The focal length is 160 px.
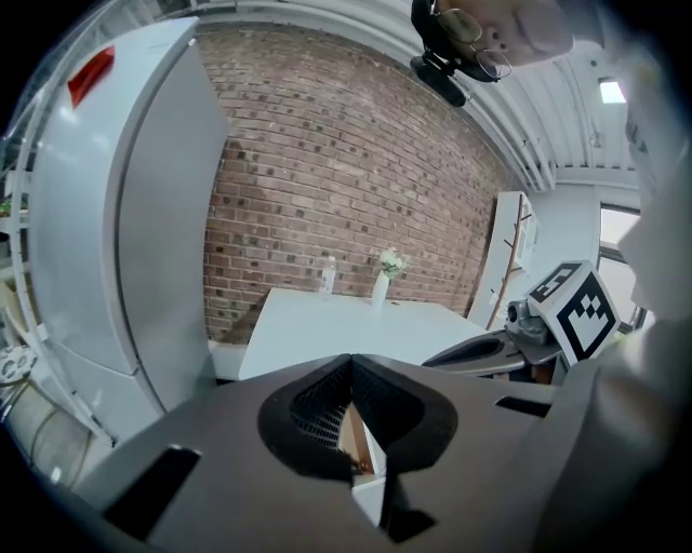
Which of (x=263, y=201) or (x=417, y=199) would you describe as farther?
(x=417, y=199)

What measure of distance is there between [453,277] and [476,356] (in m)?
1.333

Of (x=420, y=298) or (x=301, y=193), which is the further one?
(x=420, y=298)

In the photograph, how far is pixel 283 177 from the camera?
26.71 inches

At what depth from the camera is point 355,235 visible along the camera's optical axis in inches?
34.25

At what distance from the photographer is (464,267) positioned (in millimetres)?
1260

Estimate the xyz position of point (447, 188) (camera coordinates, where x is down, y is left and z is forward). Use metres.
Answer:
(-0.627, -0.729, 0.998)

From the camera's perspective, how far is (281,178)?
67.7 centimetres

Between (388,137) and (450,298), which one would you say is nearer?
(388,137)

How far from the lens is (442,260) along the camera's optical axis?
3.747ft

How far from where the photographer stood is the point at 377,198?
85.6cm

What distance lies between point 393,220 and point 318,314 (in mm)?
680

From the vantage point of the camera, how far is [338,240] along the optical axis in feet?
2.784

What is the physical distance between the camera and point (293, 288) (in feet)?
2.735

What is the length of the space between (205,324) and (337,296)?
2.509ft

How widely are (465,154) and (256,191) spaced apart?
61.49 inches

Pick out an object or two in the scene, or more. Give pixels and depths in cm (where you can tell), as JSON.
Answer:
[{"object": "brick wall", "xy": [347, 162], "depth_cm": 75.2}, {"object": "grey metal cabinet", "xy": [130, 215]}]

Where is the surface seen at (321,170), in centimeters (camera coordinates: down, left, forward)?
(-51.9, 12.7, 72.4)
